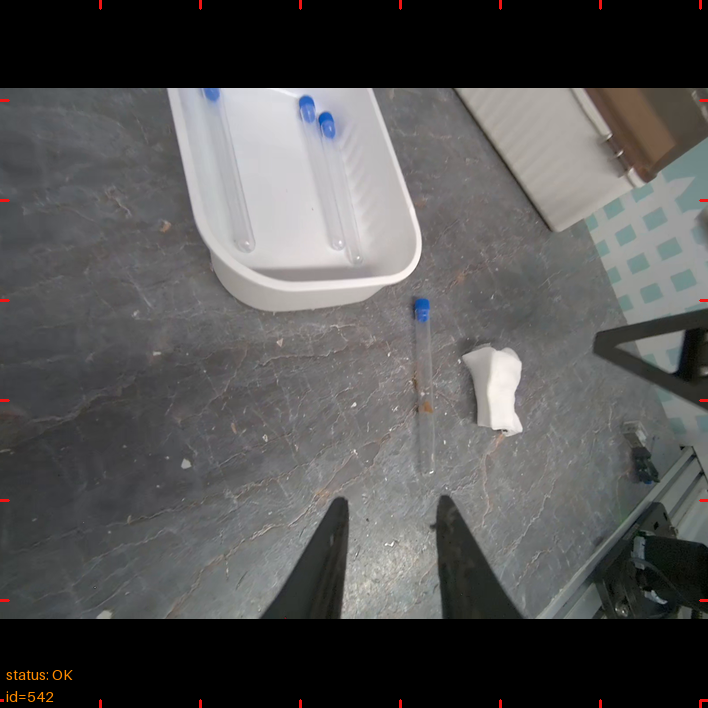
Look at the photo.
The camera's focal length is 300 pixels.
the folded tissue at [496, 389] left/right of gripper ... right
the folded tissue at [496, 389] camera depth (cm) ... 29.8
